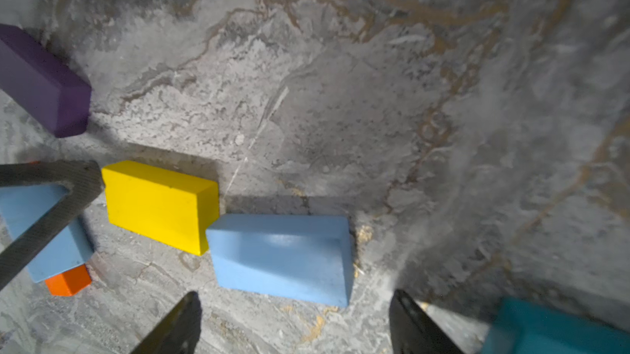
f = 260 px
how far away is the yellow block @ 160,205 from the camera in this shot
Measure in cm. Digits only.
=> 11.7
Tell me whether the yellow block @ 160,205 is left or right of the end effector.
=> left
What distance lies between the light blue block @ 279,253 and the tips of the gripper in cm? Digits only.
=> 2.0
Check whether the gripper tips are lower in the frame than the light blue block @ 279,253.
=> yes
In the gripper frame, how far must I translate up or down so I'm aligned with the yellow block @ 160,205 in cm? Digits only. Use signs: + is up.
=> +1.8
